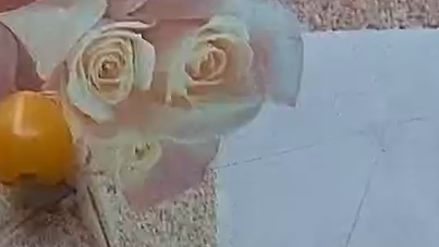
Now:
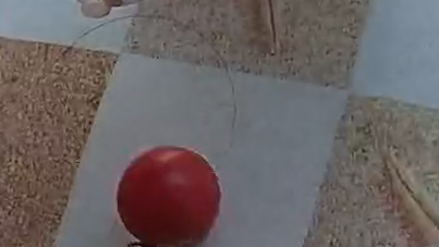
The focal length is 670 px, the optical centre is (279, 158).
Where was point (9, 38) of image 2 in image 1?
out of view
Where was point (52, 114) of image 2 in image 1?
out of view
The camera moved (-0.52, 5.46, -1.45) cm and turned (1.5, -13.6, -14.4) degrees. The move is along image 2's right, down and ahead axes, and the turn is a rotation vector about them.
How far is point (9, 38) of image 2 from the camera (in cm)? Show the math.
Same point in image 1: out of view, so can't triangulate
Depth ≈ 19.5 cm
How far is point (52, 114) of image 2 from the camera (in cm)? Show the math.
Same point in image 1: out of view, so can't triangulate
Depth ≈ 18.1 cm
